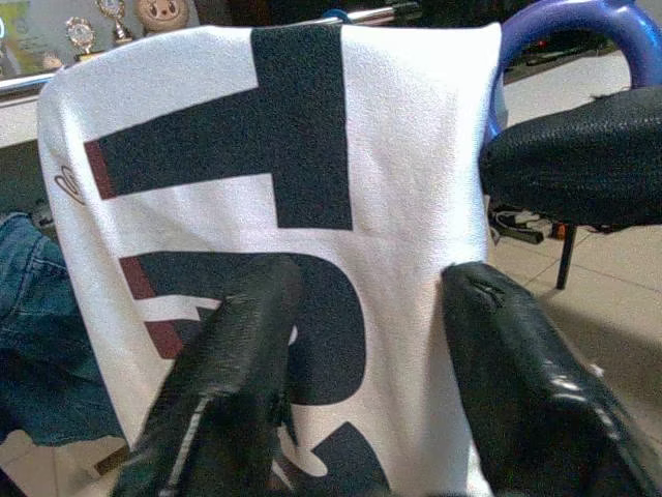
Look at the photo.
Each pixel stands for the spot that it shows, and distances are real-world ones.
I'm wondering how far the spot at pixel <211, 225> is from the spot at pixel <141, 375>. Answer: I'd say 11.0 cm.
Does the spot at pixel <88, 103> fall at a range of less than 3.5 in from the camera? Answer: no
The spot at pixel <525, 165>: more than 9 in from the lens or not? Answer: no
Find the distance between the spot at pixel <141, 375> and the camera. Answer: Looks like 21.3 cm.
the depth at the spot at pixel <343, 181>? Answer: Estimated at 12.0 cm.
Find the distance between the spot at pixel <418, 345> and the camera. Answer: Looks like 11.7 cm.
